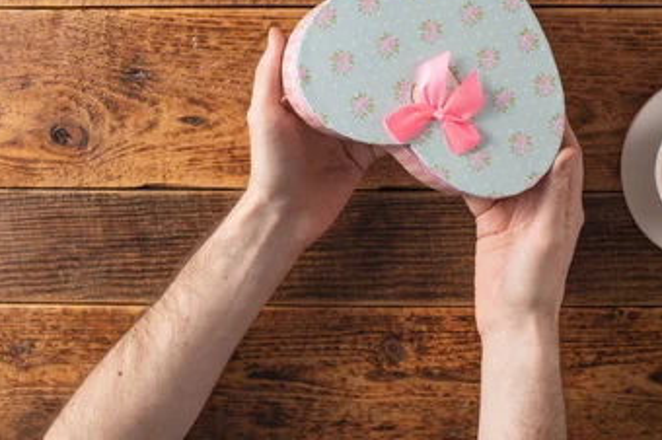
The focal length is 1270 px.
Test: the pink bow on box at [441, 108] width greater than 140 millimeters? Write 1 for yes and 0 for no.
0
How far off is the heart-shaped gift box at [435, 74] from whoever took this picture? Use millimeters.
Approximately 892 millimeters
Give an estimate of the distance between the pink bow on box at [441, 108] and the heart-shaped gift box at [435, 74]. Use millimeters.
Approximately 24 millimeters
